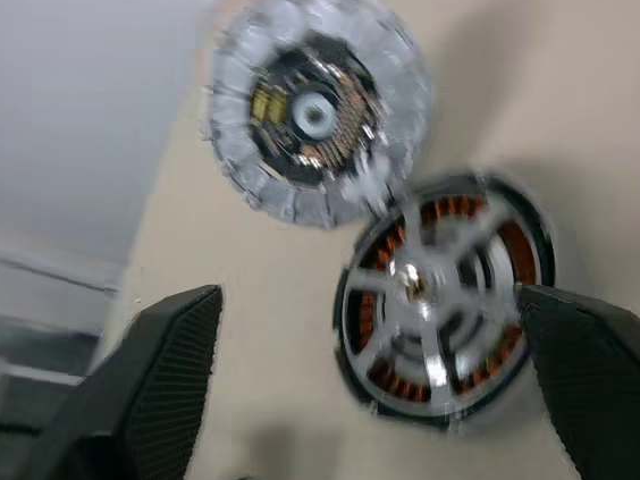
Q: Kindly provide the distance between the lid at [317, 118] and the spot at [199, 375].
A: Roughly 12.2 centimetres in a straight line.
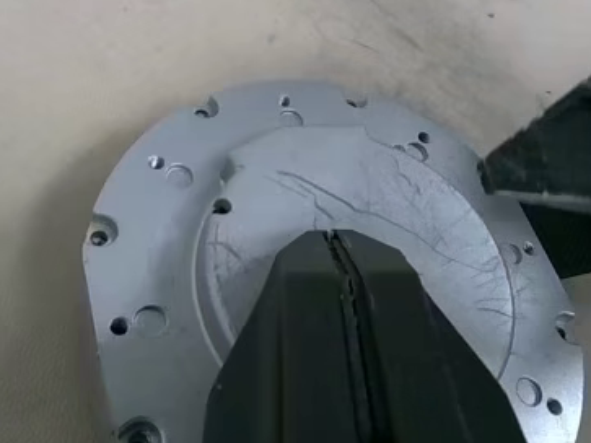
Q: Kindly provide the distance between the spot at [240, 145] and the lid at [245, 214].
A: Roughly 1.6 centimetres in a straight line.
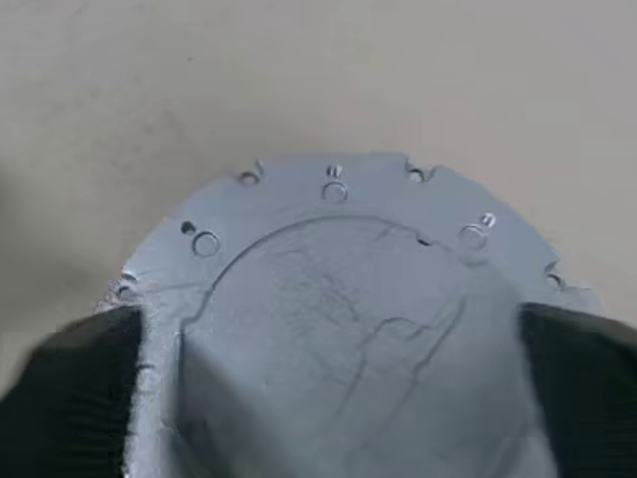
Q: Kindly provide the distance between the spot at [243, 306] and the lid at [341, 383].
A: Roughly 2.0 centimetres in a straight line.
